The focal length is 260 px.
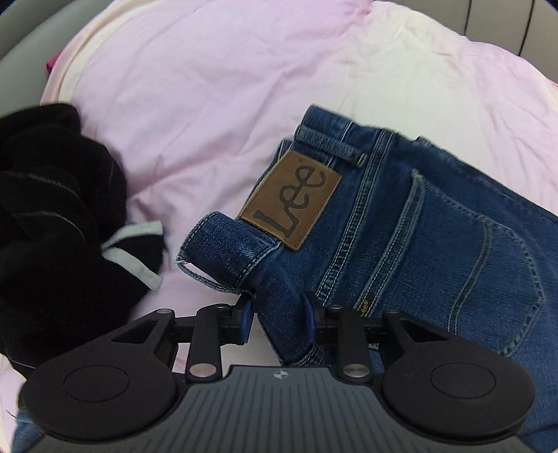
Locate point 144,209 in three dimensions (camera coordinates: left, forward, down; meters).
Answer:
(0.153, 0.261, -0.022)

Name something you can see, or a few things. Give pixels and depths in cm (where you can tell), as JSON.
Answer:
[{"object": "pink bedspread", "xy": [209, 105], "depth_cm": 29.3}, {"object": "blue jeans", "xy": [412, 223]}, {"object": "crumpled black garment", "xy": [52, 216]}]

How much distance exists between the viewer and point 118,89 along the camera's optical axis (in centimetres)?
28.5

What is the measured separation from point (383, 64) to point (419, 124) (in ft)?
0.515

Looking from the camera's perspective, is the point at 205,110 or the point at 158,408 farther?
the point at 205,110

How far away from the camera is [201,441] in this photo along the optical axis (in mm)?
36

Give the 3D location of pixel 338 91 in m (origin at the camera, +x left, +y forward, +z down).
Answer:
(-0.079, 0.328, -0.195)

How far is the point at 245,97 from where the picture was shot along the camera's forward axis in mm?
304

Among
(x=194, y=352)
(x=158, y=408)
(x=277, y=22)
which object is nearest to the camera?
(x=158, y=408)

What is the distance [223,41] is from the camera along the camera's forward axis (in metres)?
0.323

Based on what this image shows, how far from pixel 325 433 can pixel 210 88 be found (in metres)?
0.357

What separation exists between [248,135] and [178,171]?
92 millimetres

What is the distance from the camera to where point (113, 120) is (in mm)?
278

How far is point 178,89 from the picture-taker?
0.945 feet

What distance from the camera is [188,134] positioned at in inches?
11.10

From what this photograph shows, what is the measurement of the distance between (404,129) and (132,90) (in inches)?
14.84

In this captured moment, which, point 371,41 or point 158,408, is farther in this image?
point 371,41

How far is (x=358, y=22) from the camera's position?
17.05 inches
